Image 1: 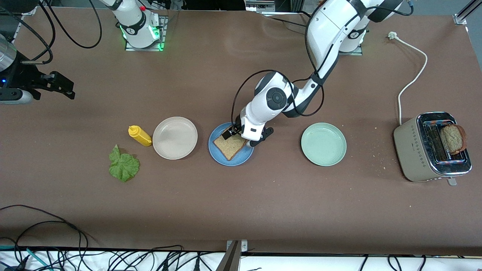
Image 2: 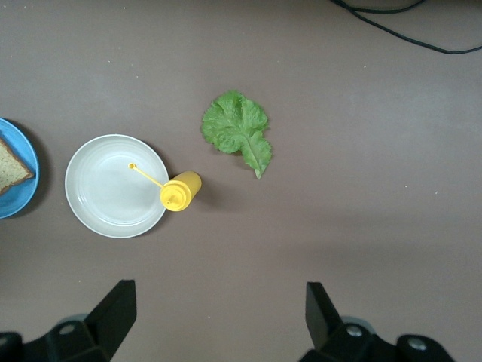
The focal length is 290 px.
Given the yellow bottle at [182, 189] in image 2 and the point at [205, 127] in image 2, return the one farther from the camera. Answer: the point at [205, 127] in image 2
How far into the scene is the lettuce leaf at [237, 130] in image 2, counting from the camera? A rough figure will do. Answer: about 549 millimetres
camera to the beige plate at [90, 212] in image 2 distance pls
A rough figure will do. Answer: about 568 millimetres
